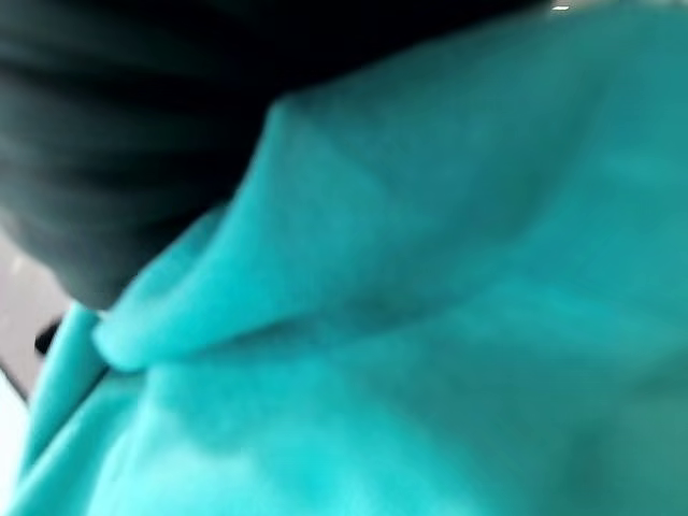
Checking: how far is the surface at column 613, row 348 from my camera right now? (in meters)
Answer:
0.064 meters.
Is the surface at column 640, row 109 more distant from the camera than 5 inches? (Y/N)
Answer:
N.
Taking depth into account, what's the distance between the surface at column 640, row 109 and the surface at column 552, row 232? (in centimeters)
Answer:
2.7 centimeters.
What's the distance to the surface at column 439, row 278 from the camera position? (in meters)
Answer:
0.073 meters.
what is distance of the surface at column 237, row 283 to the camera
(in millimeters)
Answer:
68 millimeters.
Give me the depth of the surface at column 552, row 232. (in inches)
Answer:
2.8 inches.
